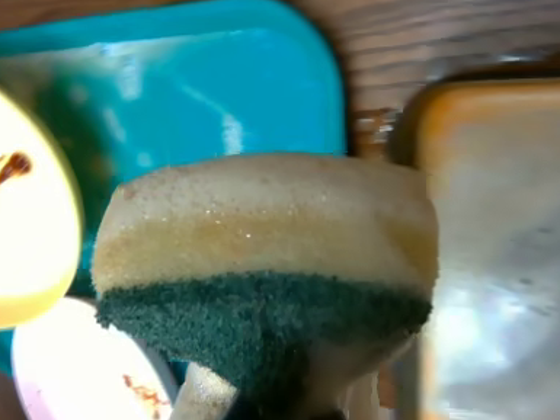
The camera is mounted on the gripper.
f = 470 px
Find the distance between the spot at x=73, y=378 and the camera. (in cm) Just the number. 40.9
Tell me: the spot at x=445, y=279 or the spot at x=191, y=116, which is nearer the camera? spot at x=445, y=279
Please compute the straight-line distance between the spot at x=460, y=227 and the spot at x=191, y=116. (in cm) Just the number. 15.4
